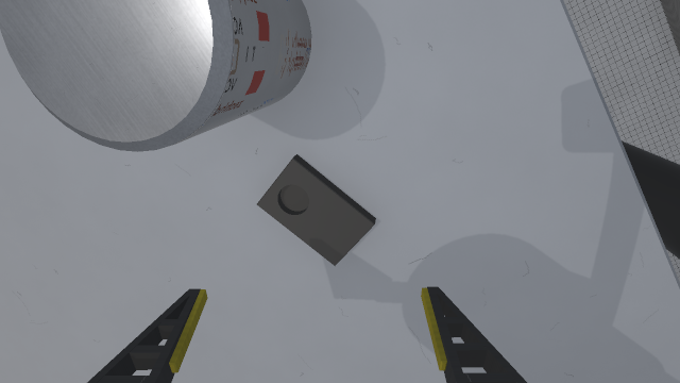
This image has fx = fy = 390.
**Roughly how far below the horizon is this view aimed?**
69 degrees.

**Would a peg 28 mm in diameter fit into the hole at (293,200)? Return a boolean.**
False

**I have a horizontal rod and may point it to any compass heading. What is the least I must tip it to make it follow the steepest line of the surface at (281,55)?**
90 degrees.

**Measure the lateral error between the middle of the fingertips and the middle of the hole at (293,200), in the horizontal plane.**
30 mm.

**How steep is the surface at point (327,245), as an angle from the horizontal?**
0 degrees.

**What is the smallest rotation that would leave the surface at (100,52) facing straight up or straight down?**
0 degrees.

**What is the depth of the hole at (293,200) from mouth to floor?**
6 mm.

